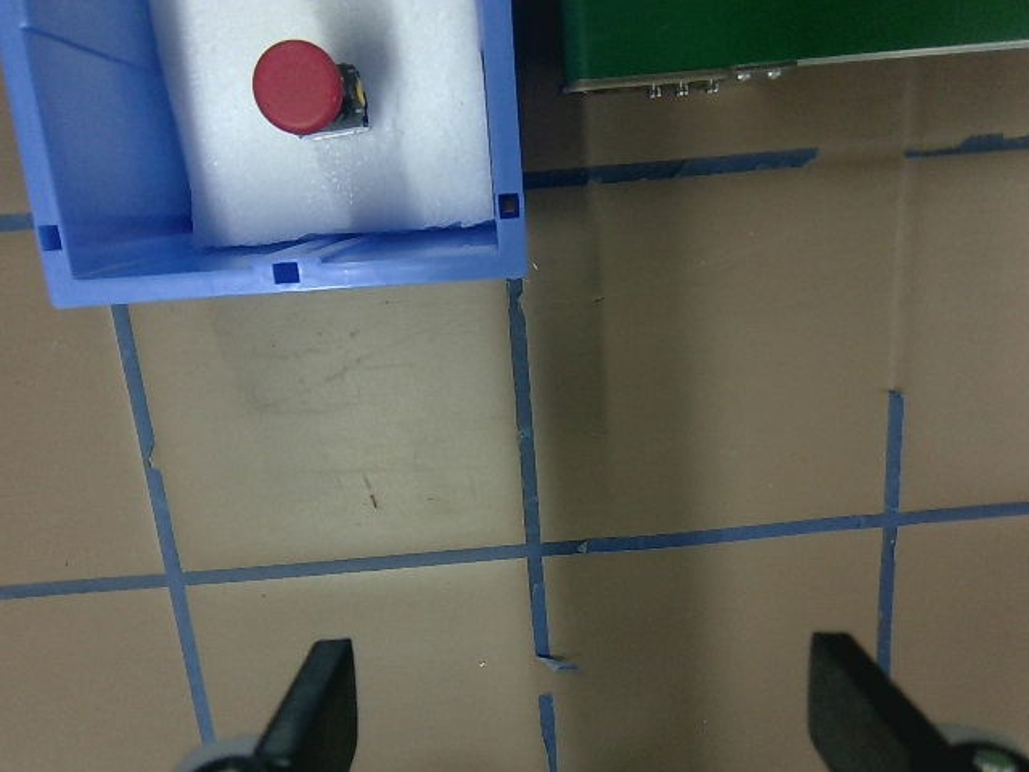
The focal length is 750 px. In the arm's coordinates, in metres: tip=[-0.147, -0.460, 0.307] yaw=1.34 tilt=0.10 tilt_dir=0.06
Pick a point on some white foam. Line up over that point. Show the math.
White foam: pixel (269, 185)
Going straight down, the gripper lands at: (527, 378)
Gap right in the image ≈ -0.137 m
Gap up in the image ≈ 0.117 m
Image right, in the arm's axes = (cos(yaw), sin(yaw)) = (cos(1.34), sin(1.34)) = (0.229, 0.973)
Image up, in the arm's axes = (-sin(yaw), cos(yaw)) = (-0.973, 0.229)
Move = gap right × image right + gap up × image up = -0.137 × (0.229, 0.973) + 0.117 × (-0.973, 0.229) = (-0.145, -0.107) m
Goal = tip + move = (-0.147, -0.460) + (-0.145, -0.107) = (-0.292, -0.567) m
Distance to move = √((-0.145)² + (-0.107)²) = 0.180 m
Lined up already (within 0.02 m)? 0.180 ≥ 0.02, so no
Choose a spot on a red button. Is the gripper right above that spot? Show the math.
Red button: pixel (298, 84)
Going straight down, the gripper lands at: (527, 378)
Gap right in the image ≈ -0.099 m
Gap up in the image ≈ 0.153 m
Image right, in the arm's axes = (cos(yaw), sin(yaw)) = (cos(1.34), sin(1.34)) = (0.229, 0.973)
Image up, in the arm's axes = (-sin(yaw), cos(yaw)) = (-0.973, 0.229)
Move = gap right × image right + gap up × image up = -0.099 × (0.229, 0.973) + 0.153 × (-0.973, 0.229) = (-0.172, -0.061) m
Goal = tip + move = (-0.147, -0.460) + (-0.172, -0.061) = (-0.319, -0.521) m
Distance to move = √((-0.172)² + (-0.061)²) = 0.182 m
Lined up (within 0.02 m)? 0.182 ≥ 0.02, so no
